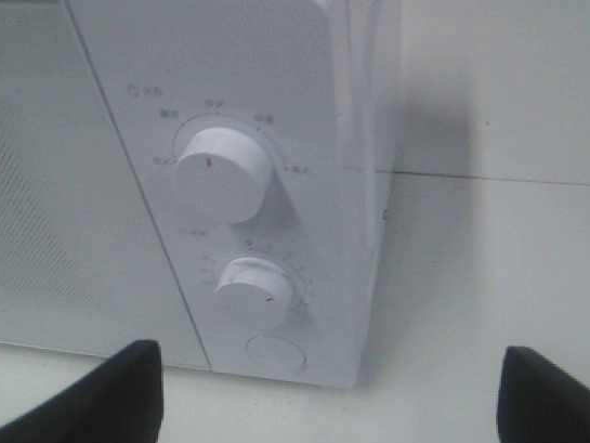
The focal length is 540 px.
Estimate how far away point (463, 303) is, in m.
0.393
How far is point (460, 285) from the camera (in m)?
0.406
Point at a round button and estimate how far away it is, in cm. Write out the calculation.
Location: (224, 170)
Endpoints: (182, 154), (264, 195)
Size in pixels = sqrt((264 - 182)^2 + (195 - 154)^2) = 92 px
Physical size ≈ 3.4 cm
Distance = focal length * physical size / size in pixels = 540 * 3.4 / 92 = 20.0 cm
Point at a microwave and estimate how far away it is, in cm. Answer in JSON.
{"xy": [191, 154], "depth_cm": 20.4}
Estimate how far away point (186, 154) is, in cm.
20.6
